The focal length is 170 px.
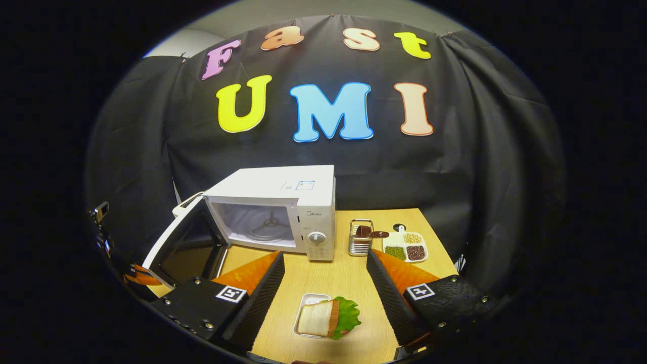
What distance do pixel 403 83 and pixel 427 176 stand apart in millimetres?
511

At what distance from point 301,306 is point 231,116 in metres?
0.859

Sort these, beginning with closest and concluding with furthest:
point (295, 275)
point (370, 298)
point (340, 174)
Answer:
point (370, 298), point (295, 275), point (340, 174)

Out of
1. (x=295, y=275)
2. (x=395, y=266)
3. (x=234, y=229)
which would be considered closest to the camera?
(x=395, y=266)

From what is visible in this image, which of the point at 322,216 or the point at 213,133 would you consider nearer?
the point at 322,216

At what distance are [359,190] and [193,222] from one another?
0.664 m

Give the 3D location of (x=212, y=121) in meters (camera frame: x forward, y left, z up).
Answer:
(0.590, 0.555, 0.360)

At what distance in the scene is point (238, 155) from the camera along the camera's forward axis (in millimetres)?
681

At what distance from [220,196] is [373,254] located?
1.470ft

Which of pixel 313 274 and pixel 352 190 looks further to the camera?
pixel 352 190

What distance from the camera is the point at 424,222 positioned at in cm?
58.8

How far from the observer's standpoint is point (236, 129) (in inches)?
24.47

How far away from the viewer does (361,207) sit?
733 mm

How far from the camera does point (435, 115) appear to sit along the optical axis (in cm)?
55.3

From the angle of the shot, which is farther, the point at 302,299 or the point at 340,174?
the point at 340,174

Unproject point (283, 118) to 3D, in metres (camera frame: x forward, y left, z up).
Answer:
(0.621, 0.173, 0.324)

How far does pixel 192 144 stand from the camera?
605mm

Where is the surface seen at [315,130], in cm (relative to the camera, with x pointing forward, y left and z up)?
(63.6, 3.6, 25.7)

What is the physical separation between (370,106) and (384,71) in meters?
0.233

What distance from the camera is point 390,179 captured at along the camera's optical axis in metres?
0.678

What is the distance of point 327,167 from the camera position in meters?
0.617

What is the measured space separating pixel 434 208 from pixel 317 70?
93.8 centimetres

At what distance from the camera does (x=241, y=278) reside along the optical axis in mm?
84
